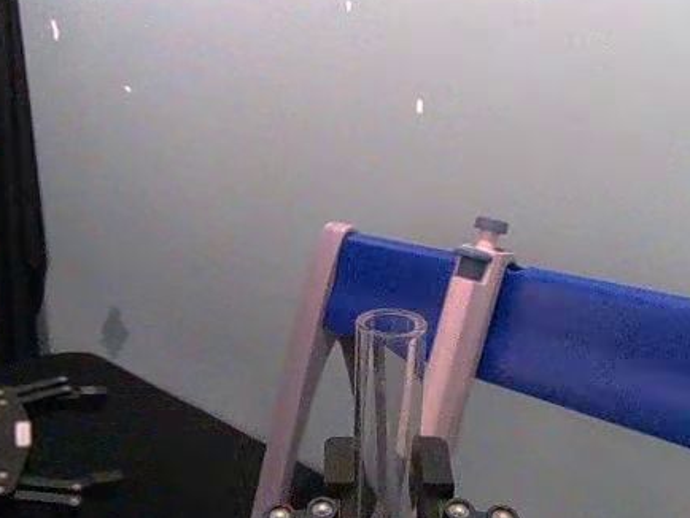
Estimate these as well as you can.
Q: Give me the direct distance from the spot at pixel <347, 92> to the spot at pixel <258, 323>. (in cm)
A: about 26.4 centimetres
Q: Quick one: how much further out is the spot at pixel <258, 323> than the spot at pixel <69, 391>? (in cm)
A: about 22.8 centimetres
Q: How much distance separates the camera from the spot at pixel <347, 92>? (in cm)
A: about 55.4 centimetres
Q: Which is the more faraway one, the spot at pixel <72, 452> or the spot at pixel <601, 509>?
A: the spot at pixel <72, 452>
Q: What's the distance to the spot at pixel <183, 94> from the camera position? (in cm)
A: about 70.8 centimetres
